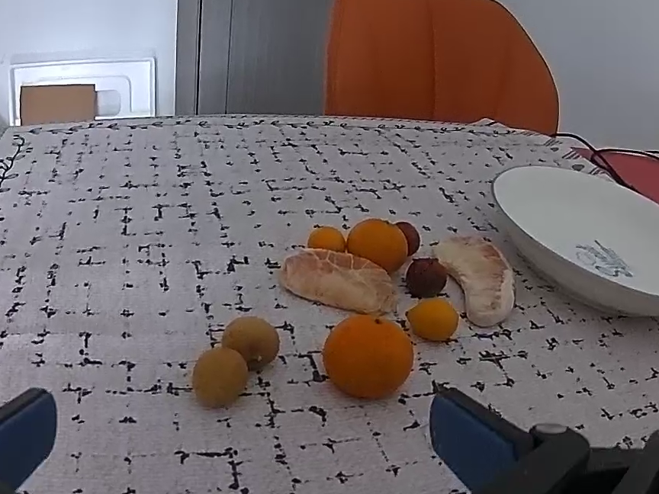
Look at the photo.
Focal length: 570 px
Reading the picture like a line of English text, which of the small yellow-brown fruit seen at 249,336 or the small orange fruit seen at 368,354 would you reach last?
the small orange fruit
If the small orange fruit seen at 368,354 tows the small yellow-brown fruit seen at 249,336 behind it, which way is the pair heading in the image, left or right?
right
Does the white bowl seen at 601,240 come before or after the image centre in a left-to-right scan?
after
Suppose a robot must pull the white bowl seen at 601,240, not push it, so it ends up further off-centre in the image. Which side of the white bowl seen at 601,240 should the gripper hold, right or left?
right
